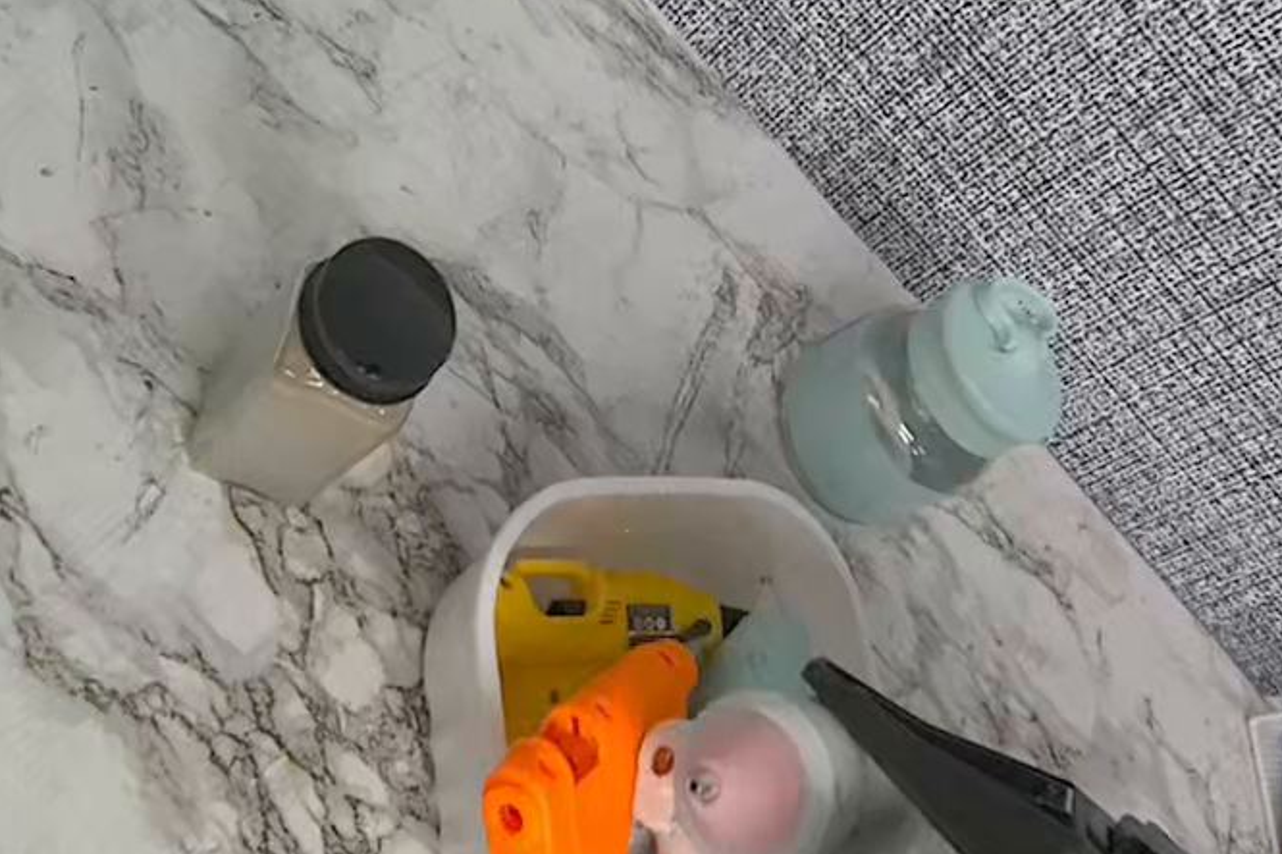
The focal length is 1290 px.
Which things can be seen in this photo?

There are two bottles, a white bin holding yellow, orange and pink items, a dark gripper finger, a marbled surface and a grey woven fabric.

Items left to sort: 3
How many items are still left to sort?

3 items

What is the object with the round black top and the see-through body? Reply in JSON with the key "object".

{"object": "bottle"}

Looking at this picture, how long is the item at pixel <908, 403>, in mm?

~115mm

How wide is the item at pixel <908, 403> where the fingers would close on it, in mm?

~75mm

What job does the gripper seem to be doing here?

It seems to be putting items into a white bin or taking them out of it.

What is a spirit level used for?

A spirit level is used to check whether a surface is perfectly horizontal or vertical.

